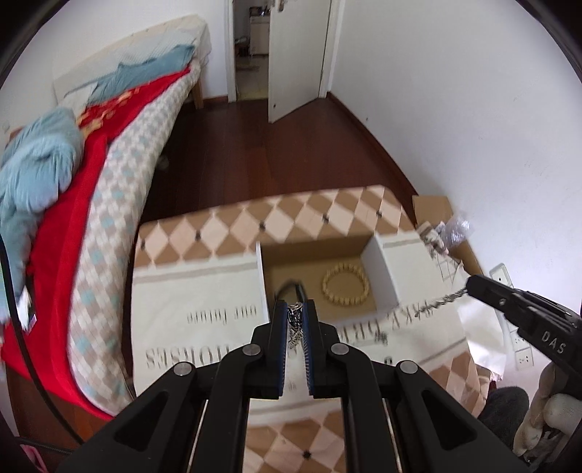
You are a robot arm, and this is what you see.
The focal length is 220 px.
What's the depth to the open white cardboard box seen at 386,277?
Somewhere near 0.303 meters.

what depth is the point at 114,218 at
0.390 meters, roughly.

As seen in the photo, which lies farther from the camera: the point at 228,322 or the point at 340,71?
The point at 340,71 lies farther out.

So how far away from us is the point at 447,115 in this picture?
The camera is 0.681 meters from the point at 447,115.

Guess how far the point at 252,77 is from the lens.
Around 2.168 meters.

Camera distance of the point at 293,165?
Around 1.198 meters.

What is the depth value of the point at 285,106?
Roughly 1.471 meters.

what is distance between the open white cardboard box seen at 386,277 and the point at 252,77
Looks like 2.925 meters.

